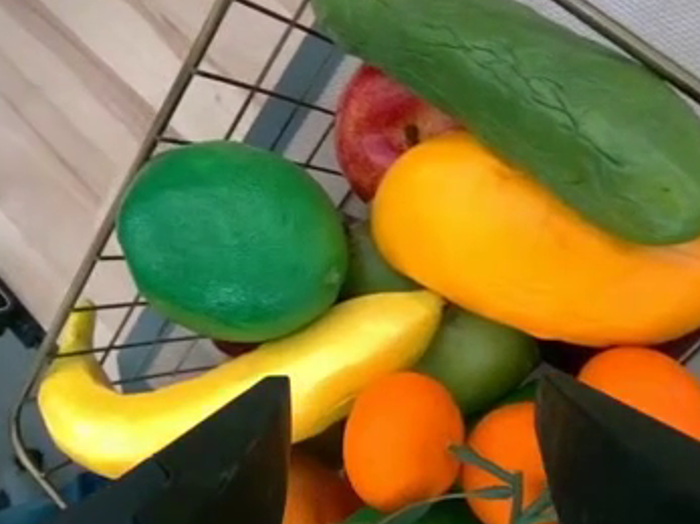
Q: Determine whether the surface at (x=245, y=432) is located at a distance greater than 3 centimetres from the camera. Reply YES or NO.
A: YES.
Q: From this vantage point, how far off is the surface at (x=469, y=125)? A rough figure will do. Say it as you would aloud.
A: Nineteen centimetres.
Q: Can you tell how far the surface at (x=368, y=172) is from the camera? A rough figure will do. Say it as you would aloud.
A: Twenty-six centimetres.
